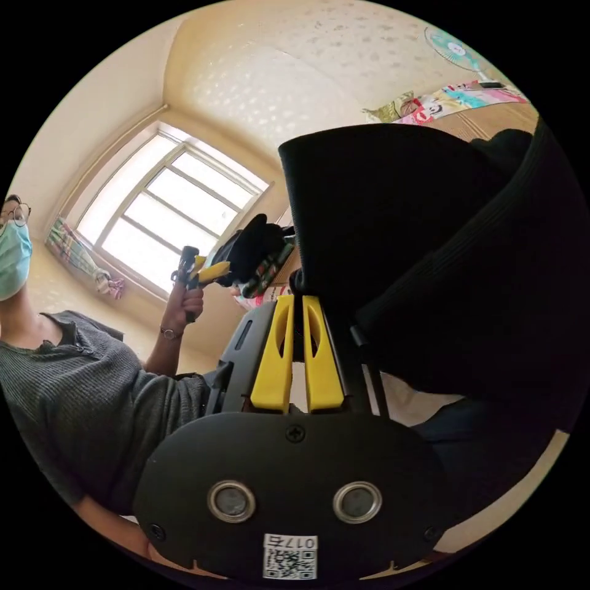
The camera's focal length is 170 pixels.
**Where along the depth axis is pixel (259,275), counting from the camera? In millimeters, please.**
approximately 665 millimeters

